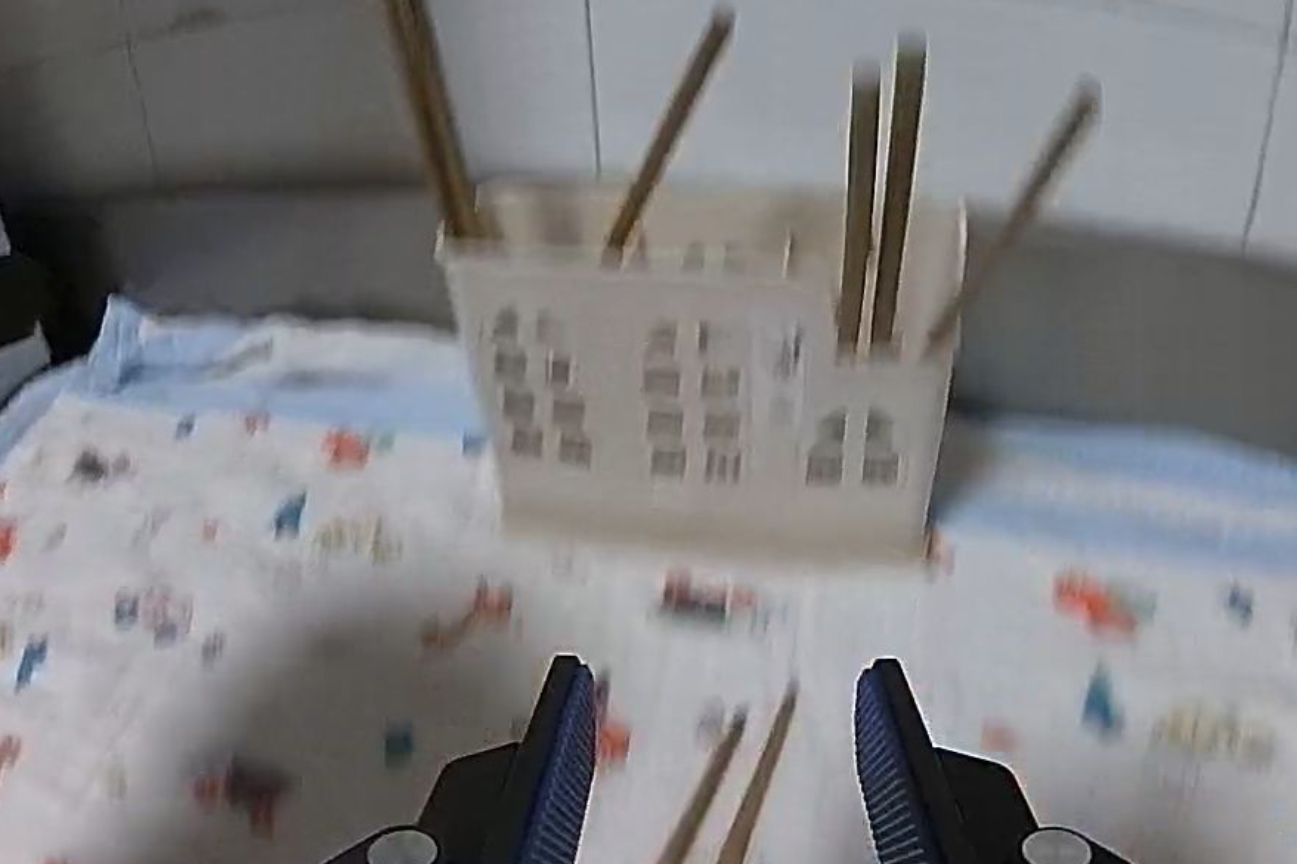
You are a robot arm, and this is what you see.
* **depth at the soft printed cloth at <206, 622>:** 0.362 m
* **the white plastic holder at <665, 389> real width:** 0.188 m
* **measured depth of the white plastic holder at <665, 389>:** 0.341 m
